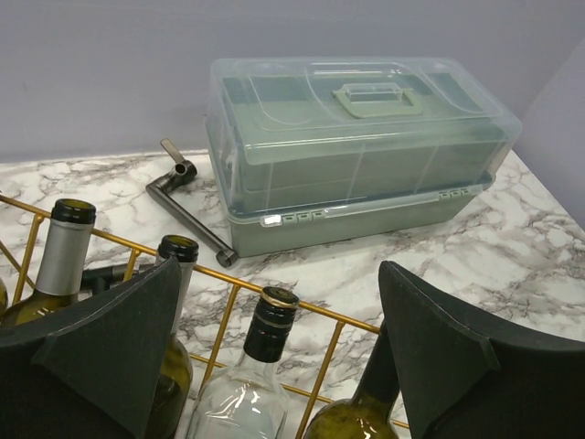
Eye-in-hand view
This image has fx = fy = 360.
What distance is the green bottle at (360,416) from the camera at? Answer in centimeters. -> The camera is 24.9 centimetres from the green bottle at (360,416).
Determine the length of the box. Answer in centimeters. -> Estimated 42.1 centimetres.
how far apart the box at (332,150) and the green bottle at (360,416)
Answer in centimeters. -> Approximately 26.9 centimetres.
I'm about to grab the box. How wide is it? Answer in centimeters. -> About 26.6 centimetres.
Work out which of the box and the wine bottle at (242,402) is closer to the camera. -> The wine bottle is in front.
